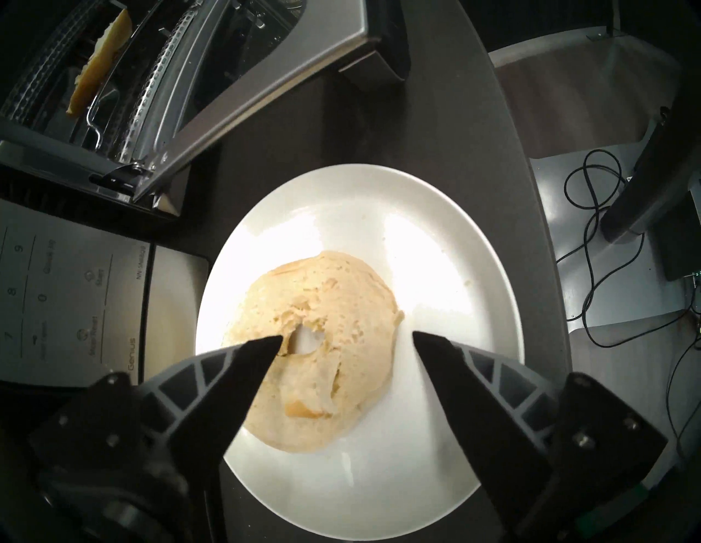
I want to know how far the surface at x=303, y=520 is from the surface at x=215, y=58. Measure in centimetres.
Straight-line distance, the surface at x=303, y=520 to the surface at x=215, y=58: 36.4 centimeters.

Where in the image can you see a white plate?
x=435, y=246

